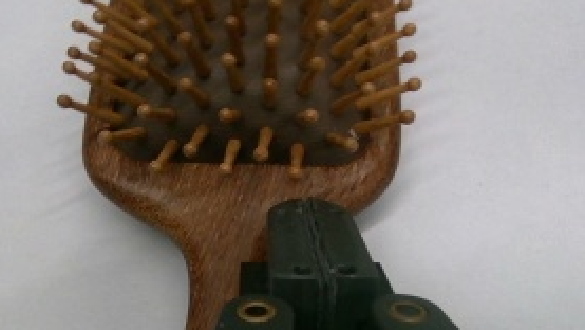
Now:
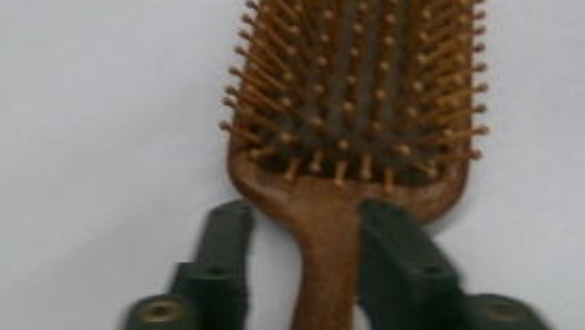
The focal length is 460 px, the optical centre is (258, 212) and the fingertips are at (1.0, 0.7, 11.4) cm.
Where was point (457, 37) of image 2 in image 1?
out of view
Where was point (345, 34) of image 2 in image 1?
out of view
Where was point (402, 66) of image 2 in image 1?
[302, 7]
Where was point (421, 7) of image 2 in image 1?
out of view
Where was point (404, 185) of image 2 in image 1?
[318, 165]
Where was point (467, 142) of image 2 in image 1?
[396, 103]
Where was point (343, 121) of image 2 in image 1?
[229, 84]
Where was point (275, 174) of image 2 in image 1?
[145, 164]
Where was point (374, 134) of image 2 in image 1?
[271, 97]
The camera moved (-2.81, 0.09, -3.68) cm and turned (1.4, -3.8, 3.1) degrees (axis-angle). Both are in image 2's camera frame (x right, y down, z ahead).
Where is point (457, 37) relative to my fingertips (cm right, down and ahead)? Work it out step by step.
Same point in image 1: out of view, so can't triangulate
Depth ≈ 15.5 cm
Right of the camera = (x − centre x) × depth / focal length = (457 − 258) × 15.5 / 460 = 6.7 cm
Down from the camera = (y − centre y) × depth / focal length = (37 − 212) × 15.5 / 460 = -5.9 cm
From the fingertips = (right, down, depth) − fingertips = (6.7, -5.9, 15.5) − (1.0, 0.7, 11.4) = (5.7, -6.6, 4.1) cm
Between the fingers? no
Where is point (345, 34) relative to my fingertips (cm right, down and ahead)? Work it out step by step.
Same point in image 1: out of view, so can't triangulate
Depth ≈ 16.3 cm
Right of the camera = (x − centre x) × depth / focal length = (345 − 258) × 16.3 / 460 = 3.1 cm
Down from the camera = (y − centre y) × depth / focal length = (34 − 212) × 16.3 / 460 = -6.3 cm
From the fingertips = (right, down, depth) − fingertips = (3.1, -6.3, 16.3) − (1.0, 0.7, 11.4) = (2.1, -7.0, 4.9) cm
Between the fingers? no
